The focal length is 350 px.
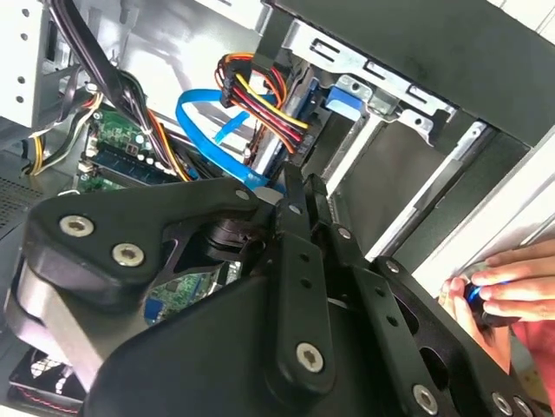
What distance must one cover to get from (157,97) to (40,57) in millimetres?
174

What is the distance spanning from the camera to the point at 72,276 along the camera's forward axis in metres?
0.07

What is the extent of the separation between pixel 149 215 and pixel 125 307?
0.93 inches

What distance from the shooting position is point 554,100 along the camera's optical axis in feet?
0.47

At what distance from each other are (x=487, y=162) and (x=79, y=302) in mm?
170

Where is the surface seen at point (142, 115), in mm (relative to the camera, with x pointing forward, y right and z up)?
(255, -100, 67)

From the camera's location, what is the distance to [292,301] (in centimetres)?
7.6

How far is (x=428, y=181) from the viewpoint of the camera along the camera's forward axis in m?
0.17

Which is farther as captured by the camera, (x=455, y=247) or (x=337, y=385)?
(x=455, y=247)

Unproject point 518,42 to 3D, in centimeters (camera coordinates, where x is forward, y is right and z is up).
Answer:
(13.4, 9.5, 6.4)

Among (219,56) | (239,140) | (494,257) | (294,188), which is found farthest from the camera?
(494,257)

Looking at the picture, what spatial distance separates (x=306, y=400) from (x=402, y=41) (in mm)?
132

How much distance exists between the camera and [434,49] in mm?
136

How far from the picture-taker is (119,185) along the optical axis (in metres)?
0.36

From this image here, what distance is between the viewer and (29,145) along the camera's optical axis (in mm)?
349

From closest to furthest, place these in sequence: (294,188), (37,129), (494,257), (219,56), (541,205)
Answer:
(294,188) < (37,129) < (219,56) < (541,205) < (494,257)

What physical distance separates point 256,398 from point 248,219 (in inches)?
2.46

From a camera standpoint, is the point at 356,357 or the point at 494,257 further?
the point at 494,257

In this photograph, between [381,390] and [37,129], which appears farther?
[37,129]

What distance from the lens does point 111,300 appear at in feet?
0.22

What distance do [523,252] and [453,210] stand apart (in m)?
0.29

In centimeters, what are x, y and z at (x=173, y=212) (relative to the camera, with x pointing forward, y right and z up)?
(9.1, -2.7, -0.2)

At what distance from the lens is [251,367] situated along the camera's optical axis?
0.216 ft
